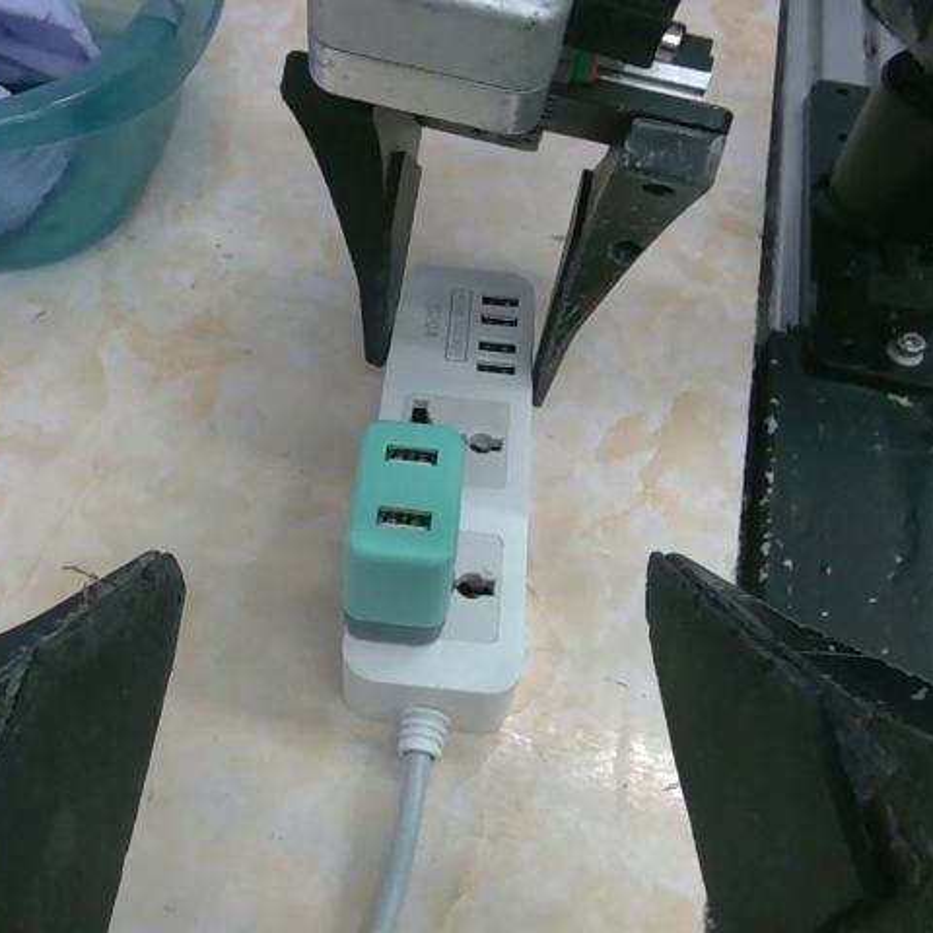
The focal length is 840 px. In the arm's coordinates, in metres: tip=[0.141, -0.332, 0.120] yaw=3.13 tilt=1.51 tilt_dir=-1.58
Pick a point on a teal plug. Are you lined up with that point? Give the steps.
Teal plug: at (411, 467)
Spot straight below the gripper: (413, 747)
Error right in the image ≈ -0.001 m
Error up in the image ≈ 0.046 m
Image right, in the arm's axes = (cos(yaw), sin(yaw)) = (cos(3.13), sin(3.13)) = (-1.000, 0.012)
Image up, in the arm's axes = (-sin(yaw), cos(yaw)) = (-0.012, -1.000)
Move = error right × image right + error up × image up = -0.001 × (-1.000, 0.012) + 0.046 × (-0.012, -1.000) = (0.000, -0.046) m
Target = tip + move = (0.141, -0.332) + (0.000, -0.046) = (0.141, -0.378) m
Length of the move = √(0.000² + (-0.046)²) = 0.046 m
Lined up (within 0.02 m)? 0.046 ≥ 0.02, so no
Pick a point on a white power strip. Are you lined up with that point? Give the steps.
White power strip: at (461, 341)
Spot straight below the gripper: (413, 747)
Error right in the image ≈ 0.016 m
Error up in the image ≈ 0.131 m
Image right, in the arm's axes = (cos(yaw), sin(yaw)) = (cos(3.13), sin(3.13)) = (-1.000, 0.012)
Image up, in the arm's axes = (-sin(yaw), cos(yaw)) = (-0.012, -1.000)
Move = error right × image right + error up × image up = 0.016 × (-1.000, 0.012) + 0.131 × (-0.012, -1.000) = (-0.018, -0.131) m
Target = tip + move = (0.141, -0.332) + (-0.018, -0.131) = (0.123, -0.463) m
Length of the move = √((-0.018)² + (-0.131)²) = 0.132 m
Lined up (within 0.02 m)? 0.132 ≥ 0.02, so no
